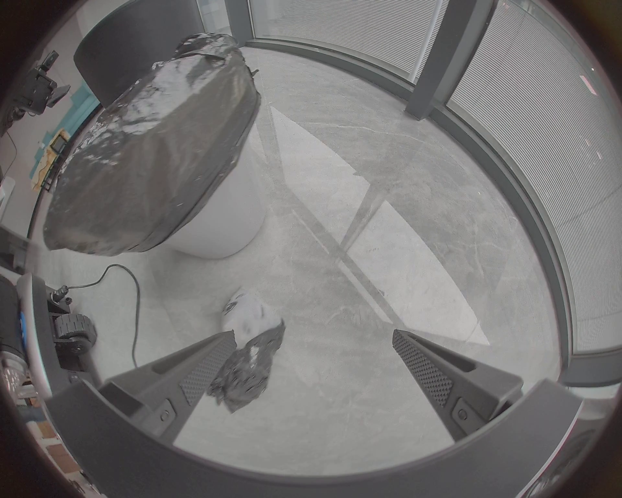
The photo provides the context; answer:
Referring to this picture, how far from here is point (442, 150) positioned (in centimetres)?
35.4

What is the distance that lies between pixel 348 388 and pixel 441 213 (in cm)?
38.1

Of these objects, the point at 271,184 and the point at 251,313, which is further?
the point at 271,184

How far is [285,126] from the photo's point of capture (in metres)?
0.367

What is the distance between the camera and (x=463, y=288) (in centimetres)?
25.8

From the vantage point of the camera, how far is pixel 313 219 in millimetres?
297

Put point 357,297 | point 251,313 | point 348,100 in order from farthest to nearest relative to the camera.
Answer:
1. point 348,100
2. point 357,297
3. point 251,313

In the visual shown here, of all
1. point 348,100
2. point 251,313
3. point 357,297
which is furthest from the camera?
point 348,100

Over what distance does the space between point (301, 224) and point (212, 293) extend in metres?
0.199

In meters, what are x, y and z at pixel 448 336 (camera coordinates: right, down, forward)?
(0.255, 0.160, 0.235)

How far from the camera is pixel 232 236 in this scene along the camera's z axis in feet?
0.736

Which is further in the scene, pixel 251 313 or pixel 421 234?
pixel 421 234

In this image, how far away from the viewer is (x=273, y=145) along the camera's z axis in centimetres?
34.7

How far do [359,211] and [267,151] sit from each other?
0.247 m

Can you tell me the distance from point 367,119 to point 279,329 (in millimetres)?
536

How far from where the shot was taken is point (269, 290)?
0.871 ft

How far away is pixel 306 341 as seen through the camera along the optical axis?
0.242 m

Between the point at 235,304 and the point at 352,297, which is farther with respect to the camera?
the point at 352,297

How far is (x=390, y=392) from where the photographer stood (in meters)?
0.212

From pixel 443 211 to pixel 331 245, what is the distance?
0.877 ft

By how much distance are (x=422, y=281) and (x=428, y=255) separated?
0.052 metres

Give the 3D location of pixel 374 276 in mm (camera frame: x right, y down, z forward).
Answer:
(107, 45, 269)

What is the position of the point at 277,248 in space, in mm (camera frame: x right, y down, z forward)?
(-58, -2, 284)
